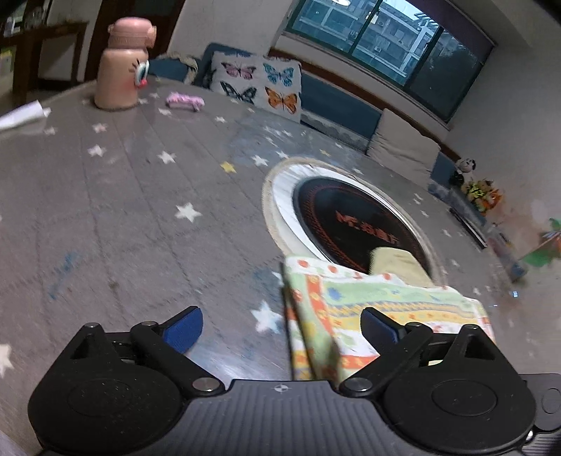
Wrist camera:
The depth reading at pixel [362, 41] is 1928 millimeters.
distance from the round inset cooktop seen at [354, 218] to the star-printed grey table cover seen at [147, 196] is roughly 264 millimeters
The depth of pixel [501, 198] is 1528 millimeters.
